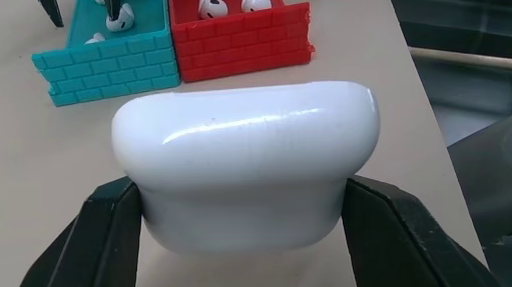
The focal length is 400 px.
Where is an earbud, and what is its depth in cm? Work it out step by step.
Position in the image: (212, 6)
Endpoints: (198, 7), (226, 7)
Span in pixels = 226 - 198 = 28 px
True span ≈ 1.7 cm
Depth = focal length · true span / span in pixels = 400 · 1.7 / 28 = 24.3 cm
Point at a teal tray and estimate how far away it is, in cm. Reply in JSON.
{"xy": [132, 63], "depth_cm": 19.8}
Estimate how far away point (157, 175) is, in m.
0.079
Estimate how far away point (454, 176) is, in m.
0.153
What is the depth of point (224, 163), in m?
0.077
